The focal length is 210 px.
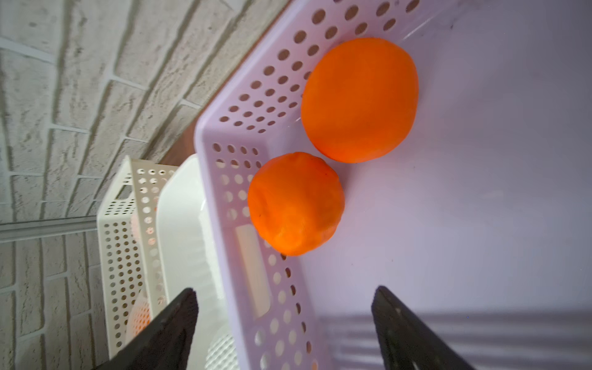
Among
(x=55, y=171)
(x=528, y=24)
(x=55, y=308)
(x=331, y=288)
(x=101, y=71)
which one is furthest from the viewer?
(x=55, y=308)

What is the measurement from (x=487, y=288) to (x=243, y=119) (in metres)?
0.205

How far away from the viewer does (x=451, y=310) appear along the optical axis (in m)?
0.136

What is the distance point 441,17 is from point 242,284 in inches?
8.76

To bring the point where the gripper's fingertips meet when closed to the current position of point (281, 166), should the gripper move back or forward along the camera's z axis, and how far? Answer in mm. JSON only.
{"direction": "forward", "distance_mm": 49}

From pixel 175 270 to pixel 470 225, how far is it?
1.017ft

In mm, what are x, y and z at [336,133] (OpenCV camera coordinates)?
(32, -29, 131)

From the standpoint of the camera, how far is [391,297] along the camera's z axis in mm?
83

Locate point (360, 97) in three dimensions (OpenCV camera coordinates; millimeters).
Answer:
(44, -46, 122)

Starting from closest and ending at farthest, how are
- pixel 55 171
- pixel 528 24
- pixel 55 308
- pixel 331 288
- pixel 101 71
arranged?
pixel 528 24
pixel 331 288
pixel 101 71
pixel 55 171
pixel 55 308

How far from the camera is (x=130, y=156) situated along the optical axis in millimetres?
430

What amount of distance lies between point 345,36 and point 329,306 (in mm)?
205

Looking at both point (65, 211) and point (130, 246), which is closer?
point (130, 246)

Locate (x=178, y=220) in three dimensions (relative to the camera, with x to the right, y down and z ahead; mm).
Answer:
(-152, 51, 294)

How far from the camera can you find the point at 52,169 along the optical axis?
0.398 meters

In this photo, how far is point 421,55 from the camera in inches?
5.73

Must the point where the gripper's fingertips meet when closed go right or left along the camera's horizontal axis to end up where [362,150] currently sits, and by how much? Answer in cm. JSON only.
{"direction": "right", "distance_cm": 4.7}

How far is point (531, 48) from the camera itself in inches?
4.48

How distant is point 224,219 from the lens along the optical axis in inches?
6.60

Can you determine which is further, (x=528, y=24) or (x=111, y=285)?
(x=111, y=285)

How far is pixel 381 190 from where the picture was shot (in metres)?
0.163

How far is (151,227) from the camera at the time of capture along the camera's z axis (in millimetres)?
293

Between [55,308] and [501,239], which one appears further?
[55,308]

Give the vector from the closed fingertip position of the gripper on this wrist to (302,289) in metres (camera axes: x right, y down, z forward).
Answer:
(0.016, 0.044, 0.101)

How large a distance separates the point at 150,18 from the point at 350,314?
13.30 inches

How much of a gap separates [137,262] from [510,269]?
0.593m

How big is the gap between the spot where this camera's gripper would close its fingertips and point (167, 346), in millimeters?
48
